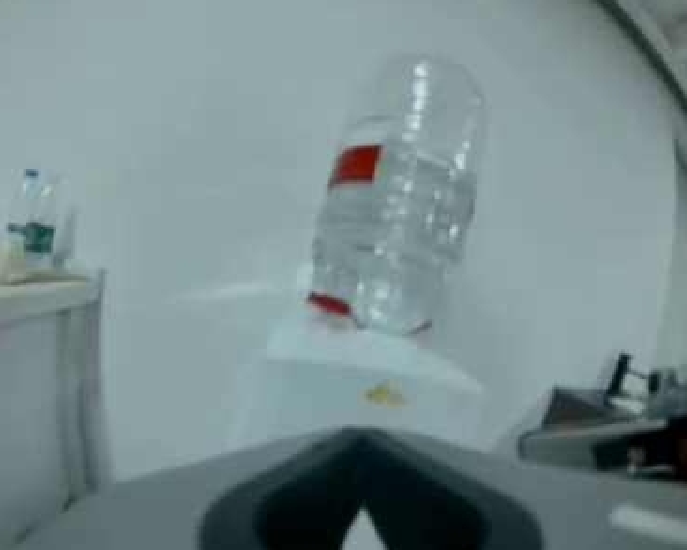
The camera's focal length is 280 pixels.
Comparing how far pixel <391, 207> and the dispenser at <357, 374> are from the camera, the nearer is the dispenser at <357, 374>.
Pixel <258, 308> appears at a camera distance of 63.0 cm.
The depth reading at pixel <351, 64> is 65.3 cm.
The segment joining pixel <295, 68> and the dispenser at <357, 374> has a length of 71.9 cm.
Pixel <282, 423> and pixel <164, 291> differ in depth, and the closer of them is pixel <282, 423>.
